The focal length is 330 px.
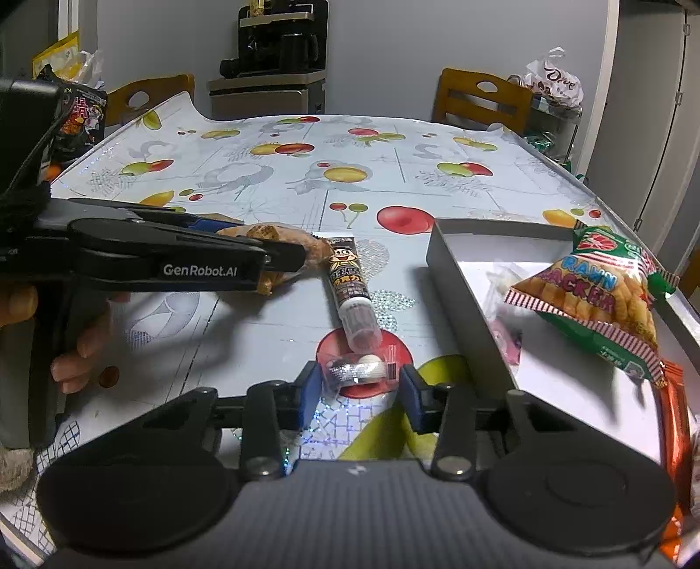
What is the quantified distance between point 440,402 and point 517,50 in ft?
5.255

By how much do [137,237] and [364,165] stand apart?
1.198ft

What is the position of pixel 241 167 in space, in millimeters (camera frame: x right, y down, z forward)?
(-161, -172, 407)

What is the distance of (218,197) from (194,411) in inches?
12.53

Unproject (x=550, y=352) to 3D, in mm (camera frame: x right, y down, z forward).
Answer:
(128, 40, 188)

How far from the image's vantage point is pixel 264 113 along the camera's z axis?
3.382 ft

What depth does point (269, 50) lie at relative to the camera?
1.089 m

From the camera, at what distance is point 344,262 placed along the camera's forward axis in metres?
0.226

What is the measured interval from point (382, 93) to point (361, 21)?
368 mm

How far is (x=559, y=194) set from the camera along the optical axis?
1.290ft

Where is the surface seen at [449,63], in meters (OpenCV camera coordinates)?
(0.405, -1.009, 1.135)

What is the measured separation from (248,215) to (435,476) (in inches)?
11.86

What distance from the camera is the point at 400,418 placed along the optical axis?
15.8 cm

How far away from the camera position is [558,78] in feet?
2.980

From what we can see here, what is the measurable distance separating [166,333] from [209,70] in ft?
5.352

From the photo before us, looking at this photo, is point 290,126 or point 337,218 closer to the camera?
point 337,218

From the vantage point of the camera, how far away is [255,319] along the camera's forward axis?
20.4 cm

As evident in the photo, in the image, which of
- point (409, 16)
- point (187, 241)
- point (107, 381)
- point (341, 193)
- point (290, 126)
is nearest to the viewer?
point (187, 241)

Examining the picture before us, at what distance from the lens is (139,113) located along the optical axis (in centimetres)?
63.3

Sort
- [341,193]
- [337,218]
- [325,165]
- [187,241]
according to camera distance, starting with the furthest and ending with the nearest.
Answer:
1. [325,165]
2. [341,193]
3. [337,218]
4. [187,241]

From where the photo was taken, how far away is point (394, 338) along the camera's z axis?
0.199 meters

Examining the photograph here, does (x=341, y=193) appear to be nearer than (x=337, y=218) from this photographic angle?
No

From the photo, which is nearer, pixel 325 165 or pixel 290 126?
pixel 325 165
